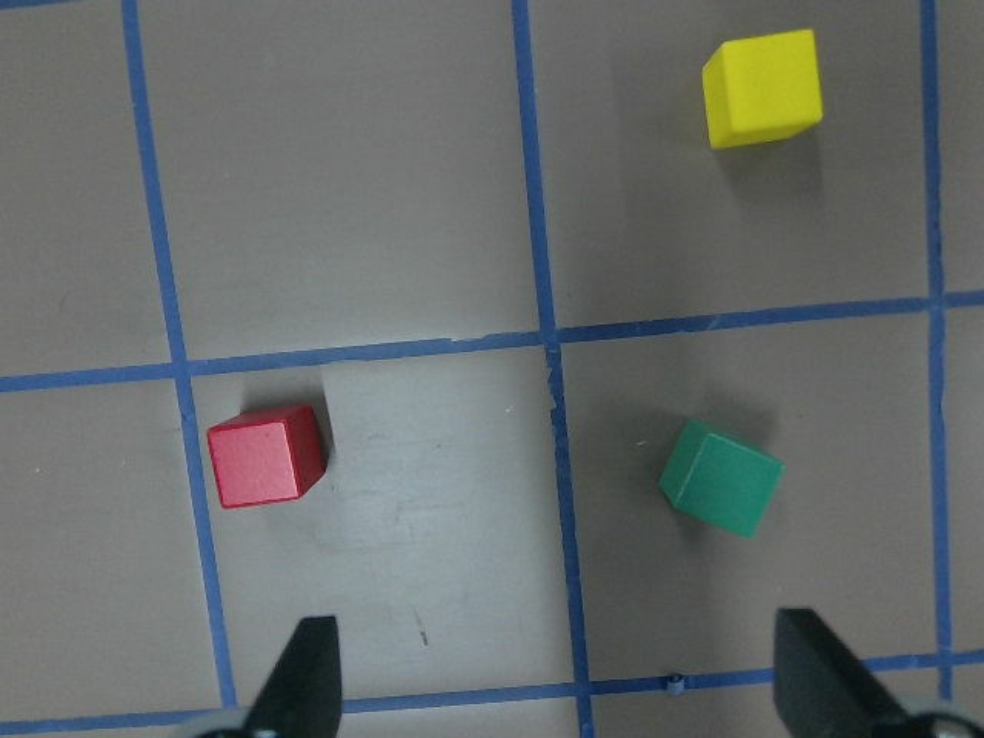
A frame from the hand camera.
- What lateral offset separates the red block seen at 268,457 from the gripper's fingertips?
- 14.7 cm to the left
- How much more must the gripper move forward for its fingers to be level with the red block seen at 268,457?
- 25.4 cm
